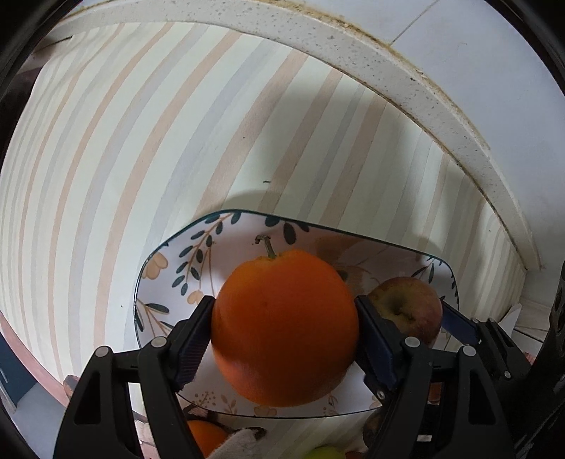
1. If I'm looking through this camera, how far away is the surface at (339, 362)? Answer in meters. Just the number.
0.080
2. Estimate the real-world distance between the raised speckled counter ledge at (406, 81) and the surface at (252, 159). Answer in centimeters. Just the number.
14.4
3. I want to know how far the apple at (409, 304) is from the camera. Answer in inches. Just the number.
4.3
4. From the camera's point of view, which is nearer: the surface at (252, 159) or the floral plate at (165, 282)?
floral plate at (165, 282)
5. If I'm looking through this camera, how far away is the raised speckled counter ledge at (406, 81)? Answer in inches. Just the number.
4.7
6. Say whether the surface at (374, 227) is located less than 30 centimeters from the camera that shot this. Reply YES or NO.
YES
